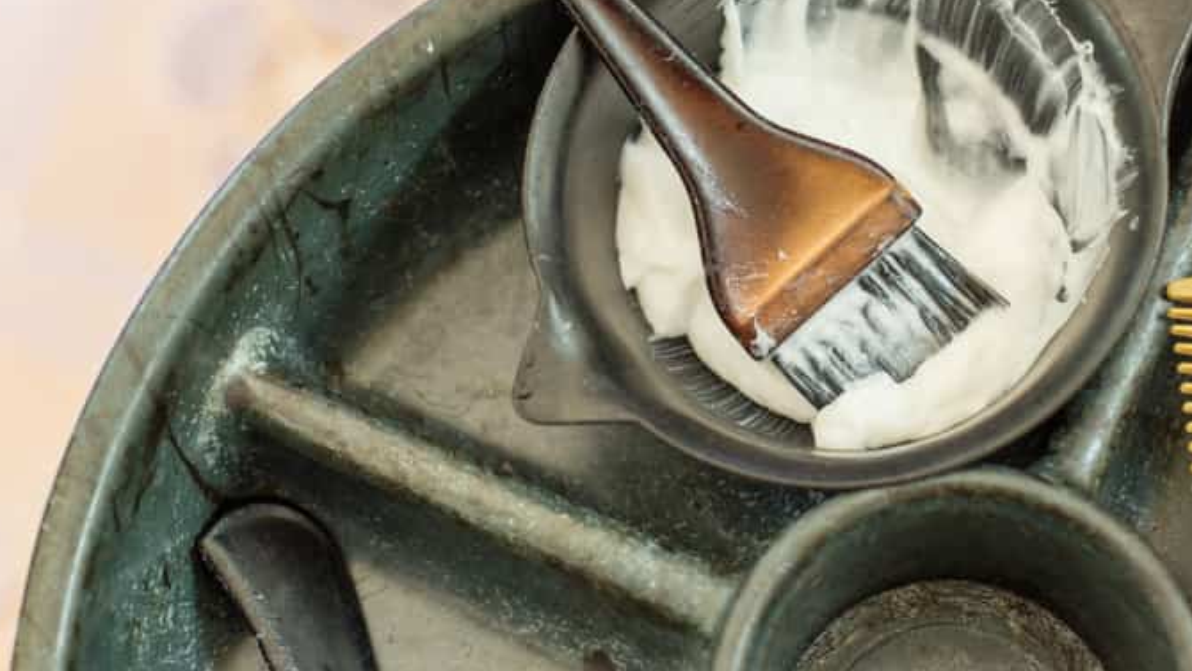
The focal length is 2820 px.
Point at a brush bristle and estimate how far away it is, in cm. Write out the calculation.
Location: (885, 321)
Edges: (790, 378), (968, 271)
Span in pixels = √((968 - 790)² + (378 - 271)²) = 208 px
Physical span ≈ 4.2 cm
Depth = focal length × physical span / span in pixels = 2820 × 4.2 / 208 = 56.9 cm
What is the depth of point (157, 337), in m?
0.549
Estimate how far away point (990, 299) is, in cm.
56.9
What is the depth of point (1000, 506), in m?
0.533
